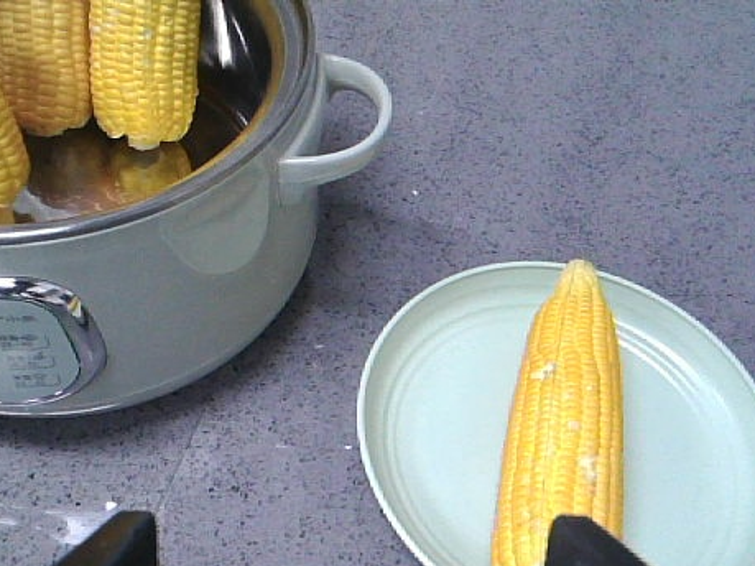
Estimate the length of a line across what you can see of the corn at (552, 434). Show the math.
Physical size: about 4.8 cm
Endpoints: (509, 429), (621, 443)
Size in pixels = sqrt((621 - 509)^2 + (443 - 429)^2) = 113 px
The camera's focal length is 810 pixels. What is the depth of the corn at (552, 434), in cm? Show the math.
Depth = focal length * physical size / size in pixels = 810 * 4.8 / 113 = 34.4 cm
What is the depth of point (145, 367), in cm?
34.6
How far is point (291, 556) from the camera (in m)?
0.363
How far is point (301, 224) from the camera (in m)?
0.373
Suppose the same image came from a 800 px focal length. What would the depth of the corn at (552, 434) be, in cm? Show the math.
Depth = focal length * physical size / size in pixels = 800 * 4.8 / 113 = 34.0 cm
